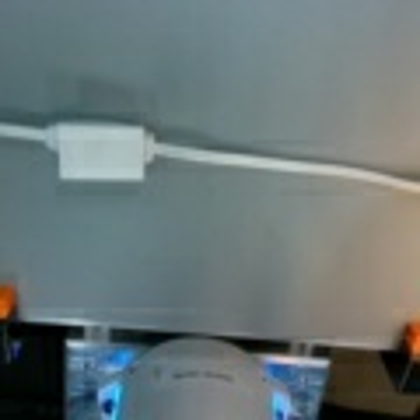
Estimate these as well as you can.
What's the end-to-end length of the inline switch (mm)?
50
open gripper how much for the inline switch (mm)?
30
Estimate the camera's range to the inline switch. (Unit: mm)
282
